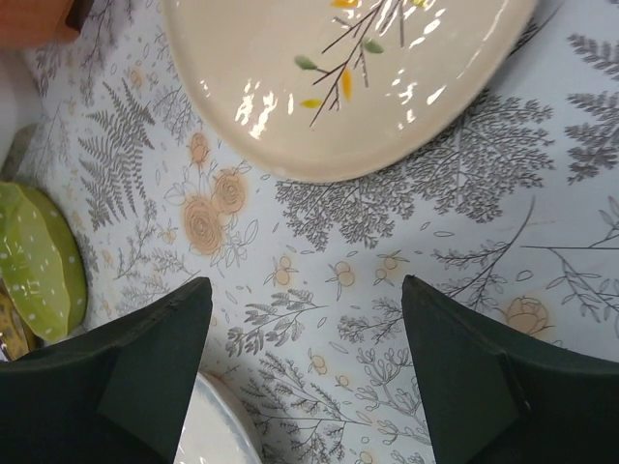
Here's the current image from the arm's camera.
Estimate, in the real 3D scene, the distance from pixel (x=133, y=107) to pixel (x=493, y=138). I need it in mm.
~258 millimetres
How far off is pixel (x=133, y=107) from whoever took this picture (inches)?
Depth: 11.5 inches.
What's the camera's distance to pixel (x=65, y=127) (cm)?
35.9 centimetres.
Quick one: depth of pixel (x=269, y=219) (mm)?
About 242 millimetres.
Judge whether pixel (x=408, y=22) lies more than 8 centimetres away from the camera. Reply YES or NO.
YES
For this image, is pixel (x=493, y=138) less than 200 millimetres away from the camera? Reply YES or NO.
YES
